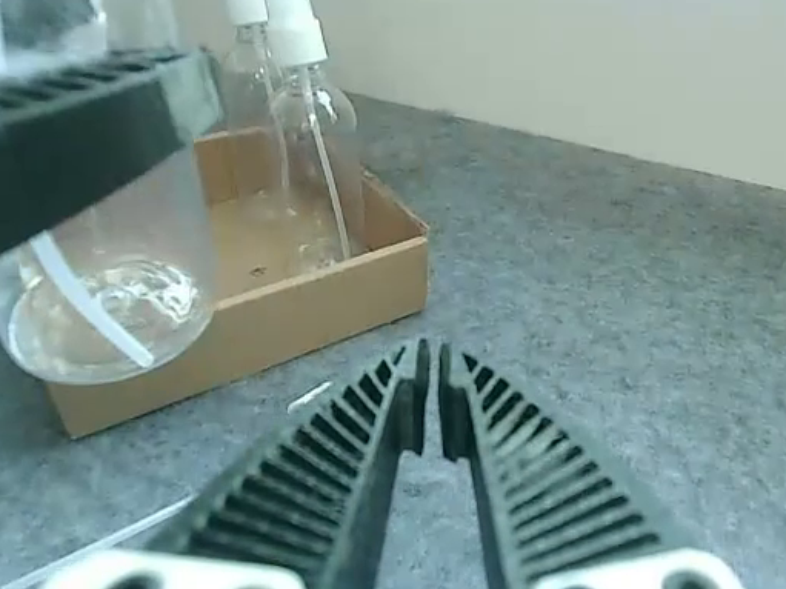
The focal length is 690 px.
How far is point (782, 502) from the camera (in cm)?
24.5
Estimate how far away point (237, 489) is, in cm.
8.6
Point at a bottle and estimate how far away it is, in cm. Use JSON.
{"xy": [313, 109], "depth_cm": 30.0}
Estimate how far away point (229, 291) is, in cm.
33.0
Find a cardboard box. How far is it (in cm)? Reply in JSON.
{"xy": [277, 320], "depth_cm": 27.7}
